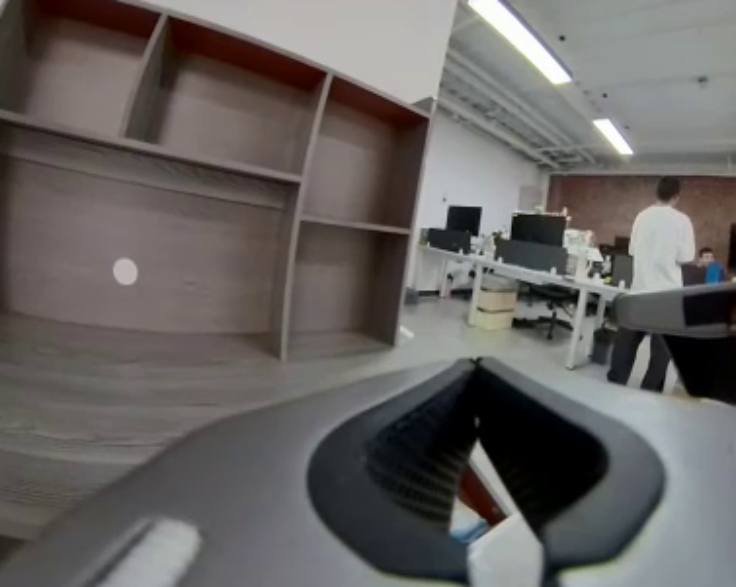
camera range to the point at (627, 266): 1.58 m
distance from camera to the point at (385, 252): 0.73 m
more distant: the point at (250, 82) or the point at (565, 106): the point at (565, 106)
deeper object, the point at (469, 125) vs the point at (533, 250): the point at (469, 125)
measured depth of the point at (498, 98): 2.60 m
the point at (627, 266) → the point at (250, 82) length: 2.36 m
